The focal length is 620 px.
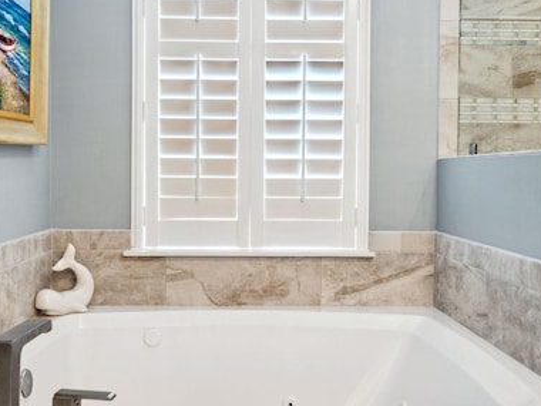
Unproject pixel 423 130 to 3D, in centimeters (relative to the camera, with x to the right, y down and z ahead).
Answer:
(62, -30, 256)

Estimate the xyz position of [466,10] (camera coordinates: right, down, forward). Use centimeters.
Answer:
(79, -78, 252)

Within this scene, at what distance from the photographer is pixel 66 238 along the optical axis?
2475 millimetres

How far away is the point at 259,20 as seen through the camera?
2.46 metres

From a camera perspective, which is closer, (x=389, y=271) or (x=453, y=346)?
(x=453, y=346)

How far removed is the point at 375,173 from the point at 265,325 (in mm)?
764

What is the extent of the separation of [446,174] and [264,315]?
90cm

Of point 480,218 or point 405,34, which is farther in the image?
point 405,34

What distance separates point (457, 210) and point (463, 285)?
0.93 feet

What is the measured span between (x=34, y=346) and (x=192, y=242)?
0.77 metres

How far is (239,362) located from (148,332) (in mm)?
353

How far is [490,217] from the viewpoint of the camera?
6.75 ft

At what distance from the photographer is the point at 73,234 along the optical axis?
2.48 meters

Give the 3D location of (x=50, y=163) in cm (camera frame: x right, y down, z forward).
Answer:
(-89, -16, 246)

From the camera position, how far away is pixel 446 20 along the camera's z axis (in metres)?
2.53

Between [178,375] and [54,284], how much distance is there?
64 cm

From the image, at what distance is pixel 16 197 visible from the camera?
6.87ft

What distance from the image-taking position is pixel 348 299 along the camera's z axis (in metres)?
2.53

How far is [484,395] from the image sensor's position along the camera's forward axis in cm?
168

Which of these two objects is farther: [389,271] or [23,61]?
[389,271]

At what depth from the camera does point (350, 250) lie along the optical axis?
2.53 meters
